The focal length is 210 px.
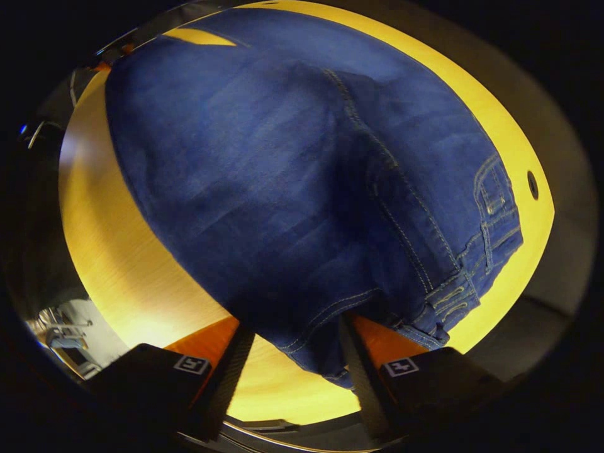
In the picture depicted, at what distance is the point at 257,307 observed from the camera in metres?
0.118

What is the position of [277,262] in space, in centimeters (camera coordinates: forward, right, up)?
(11.9, -1.5, -2.5)

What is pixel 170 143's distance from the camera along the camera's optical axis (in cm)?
9.6

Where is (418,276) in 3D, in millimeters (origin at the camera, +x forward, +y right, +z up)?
(121, 82, -39)

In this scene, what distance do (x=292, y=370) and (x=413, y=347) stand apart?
128 millimetres

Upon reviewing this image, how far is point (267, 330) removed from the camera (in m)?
0.117

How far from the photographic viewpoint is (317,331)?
123 mm

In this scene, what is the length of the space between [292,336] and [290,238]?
78 millimetres

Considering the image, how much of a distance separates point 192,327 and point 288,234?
12.2 centimetres

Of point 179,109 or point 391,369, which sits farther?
point 179,109

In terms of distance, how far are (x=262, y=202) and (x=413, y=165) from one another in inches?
3.94

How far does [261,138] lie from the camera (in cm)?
10.3

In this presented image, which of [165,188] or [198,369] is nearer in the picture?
[198,369]

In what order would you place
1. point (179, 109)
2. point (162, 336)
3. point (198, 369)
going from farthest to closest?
1. point (162, 336)
2. point (179, 109)
3. point (198, 369)

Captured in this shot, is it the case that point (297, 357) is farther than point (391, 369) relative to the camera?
Yes

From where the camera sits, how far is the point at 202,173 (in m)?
0.103

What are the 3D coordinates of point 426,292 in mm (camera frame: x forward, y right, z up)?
(122, 95, -55)

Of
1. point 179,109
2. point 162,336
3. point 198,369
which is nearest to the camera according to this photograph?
point 198,369

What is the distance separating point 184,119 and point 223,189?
61 mm

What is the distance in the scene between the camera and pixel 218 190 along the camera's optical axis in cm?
10.7

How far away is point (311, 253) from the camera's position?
0.398ft

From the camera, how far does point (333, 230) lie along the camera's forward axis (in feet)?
0.395

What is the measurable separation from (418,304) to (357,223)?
87mm
